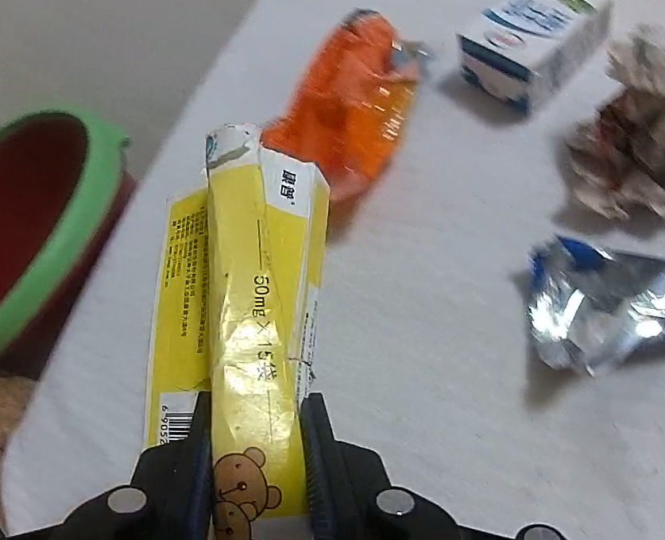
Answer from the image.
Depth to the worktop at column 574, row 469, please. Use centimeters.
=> ~17.8 centimeters
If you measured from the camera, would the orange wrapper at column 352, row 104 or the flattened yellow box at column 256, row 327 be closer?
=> the flattened yellow box
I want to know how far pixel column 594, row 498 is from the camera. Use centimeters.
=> ~17.0 centimeters
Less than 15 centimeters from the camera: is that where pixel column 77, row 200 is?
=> no
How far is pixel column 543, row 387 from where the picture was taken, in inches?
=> ~7.8 inches
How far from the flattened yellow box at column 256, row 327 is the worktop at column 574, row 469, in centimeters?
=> ~15.6 centimeters
